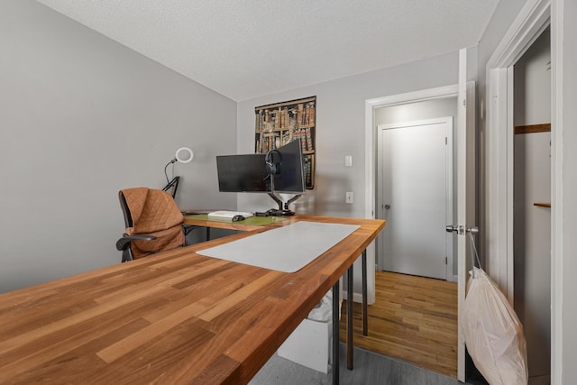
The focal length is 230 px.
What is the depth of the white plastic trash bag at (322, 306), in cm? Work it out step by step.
Opposite edges: (331, 290), (307, 318)
Physical span ≈ 23.4 cm
Span in pixels = sqrt((331 - 307)^2 + (318 - 290)^2) = 37 px
Distance from the camera = focal length * physical span / span in pixels = 230 * 23.4 / 37 = 145.5 cm
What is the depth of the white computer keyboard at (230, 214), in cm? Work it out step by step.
Opposite edges: (208, 213), (252, 215)
Physical span ≈ 38.6 cm
Span in pixels = sqrt((252 - 208)^2 + (215 - 213)^2) = 44 px
Distance from the camera = focal length * physical span / span in pixels = 230 * 38.6 / 44 = 201.8 cm
